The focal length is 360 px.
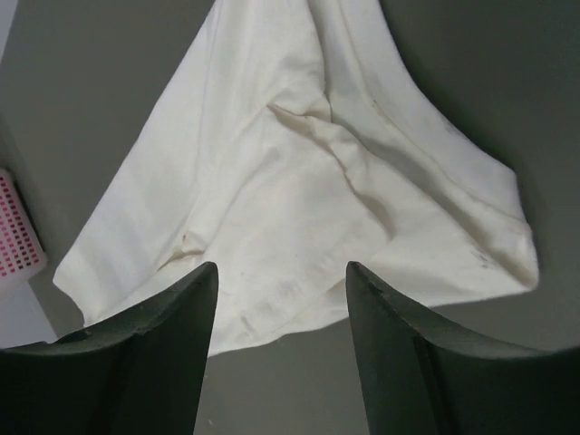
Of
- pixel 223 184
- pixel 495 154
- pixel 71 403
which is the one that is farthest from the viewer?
pixel 223 184

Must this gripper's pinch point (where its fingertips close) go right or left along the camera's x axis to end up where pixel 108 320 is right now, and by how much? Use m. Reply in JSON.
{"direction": "left", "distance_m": 0.041}

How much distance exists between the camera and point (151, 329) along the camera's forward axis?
0.079 meters

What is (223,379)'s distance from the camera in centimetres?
42.2

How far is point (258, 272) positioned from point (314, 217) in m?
0.084

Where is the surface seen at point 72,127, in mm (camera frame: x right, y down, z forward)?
(-273, -117, 440)

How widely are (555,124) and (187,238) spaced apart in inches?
12.12

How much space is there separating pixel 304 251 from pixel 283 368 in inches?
5.82

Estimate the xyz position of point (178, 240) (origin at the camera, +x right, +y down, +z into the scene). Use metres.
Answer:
(-0.116, 0.021, 0.367)

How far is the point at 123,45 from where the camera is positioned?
1.073ft

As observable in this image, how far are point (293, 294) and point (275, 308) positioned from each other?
0.087 ft

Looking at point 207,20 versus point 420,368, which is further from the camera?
point 207,20

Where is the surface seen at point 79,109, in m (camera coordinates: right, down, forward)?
(-0.248, -0.131, 0.414)

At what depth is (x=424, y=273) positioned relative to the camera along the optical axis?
214mm

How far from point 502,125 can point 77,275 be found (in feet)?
2.028

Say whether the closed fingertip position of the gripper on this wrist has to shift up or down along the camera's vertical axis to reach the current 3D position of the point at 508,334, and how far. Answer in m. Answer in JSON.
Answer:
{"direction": "down", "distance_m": 0.048}

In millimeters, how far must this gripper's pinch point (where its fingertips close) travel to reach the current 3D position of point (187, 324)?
55

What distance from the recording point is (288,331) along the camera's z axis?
30.6 centimetres

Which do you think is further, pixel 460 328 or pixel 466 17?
pixel 466 17

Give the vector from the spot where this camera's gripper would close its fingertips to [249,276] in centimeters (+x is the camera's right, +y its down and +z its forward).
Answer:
(-3.2, 2.9, 16.4)

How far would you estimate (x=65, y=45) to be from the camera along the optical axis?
38.7 cm

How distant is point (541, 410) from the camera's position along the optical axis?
4.2 centimetres

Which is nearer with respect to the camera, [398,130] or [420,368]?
[420,368]

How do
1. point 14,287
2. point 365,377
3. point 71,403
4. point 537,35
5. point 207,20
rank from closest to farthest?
point 71,403 → point 365,377 → point 537,35 → point 207,20 → point 14,287

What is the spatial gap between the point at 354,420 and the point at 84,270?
1.508 feet

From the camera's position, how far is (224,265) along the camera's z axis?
331 millimetres

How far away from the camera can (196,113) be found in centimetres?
29.4
